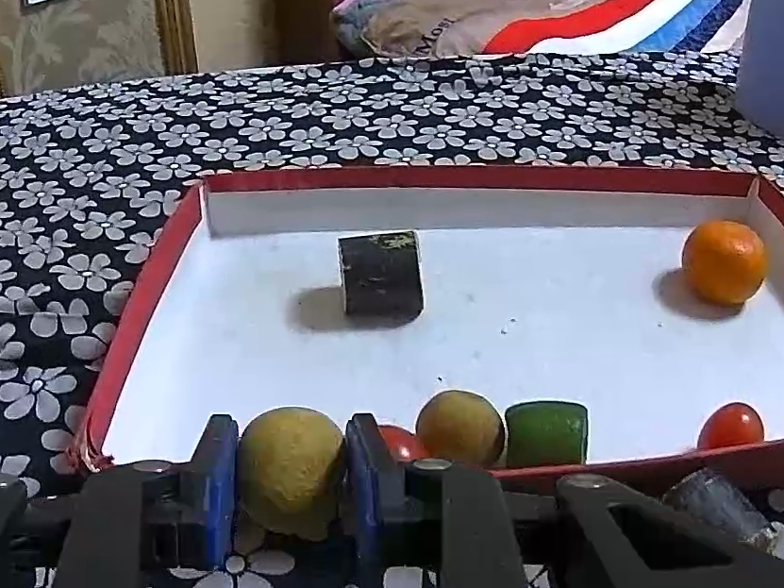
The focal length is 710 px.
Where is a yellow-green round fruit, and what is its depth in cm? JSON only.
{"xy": [291, 468], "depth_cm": 13.4}
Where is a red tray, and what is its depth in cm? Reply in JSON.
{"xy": [147, 287], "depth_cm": 29.1}
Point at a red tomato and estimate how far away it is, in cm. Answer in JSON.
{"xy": [729, 426], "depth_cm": 20.5}
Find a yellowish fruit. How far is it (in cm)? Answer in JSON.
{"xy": [460, 428], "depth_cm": 22.3}
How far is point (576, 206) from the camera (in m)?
0.354
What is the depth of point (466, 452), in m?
0.220
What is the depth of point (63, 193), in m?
0.461
